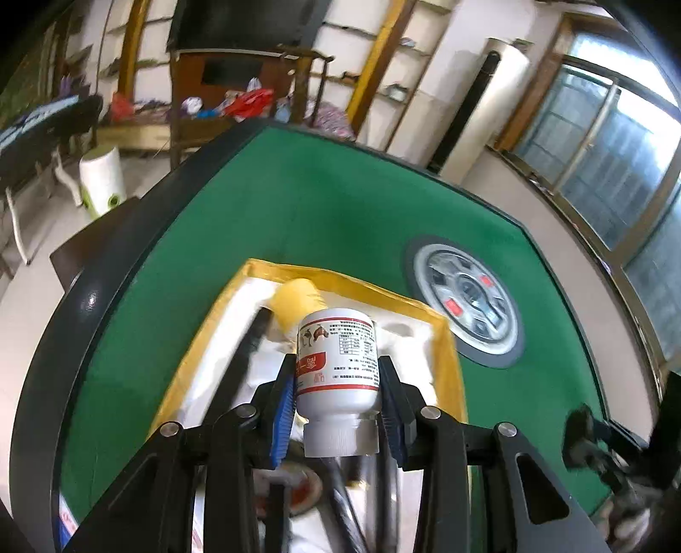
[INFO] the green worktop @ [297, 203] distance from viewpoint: 346 millimetres
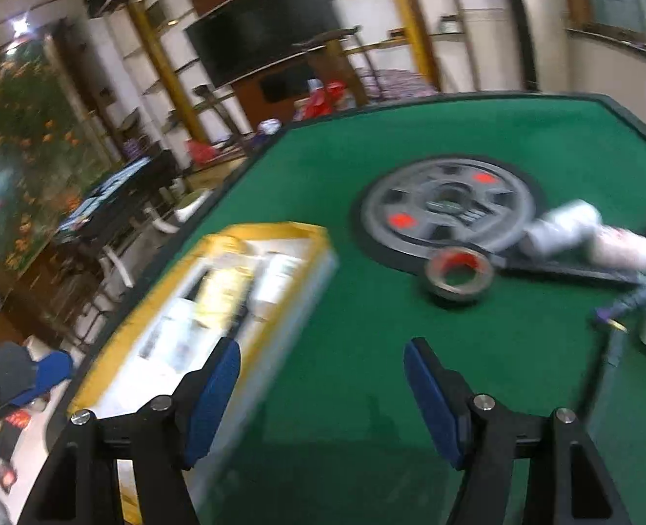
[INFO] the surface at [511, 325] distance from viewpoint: 188 millimetres
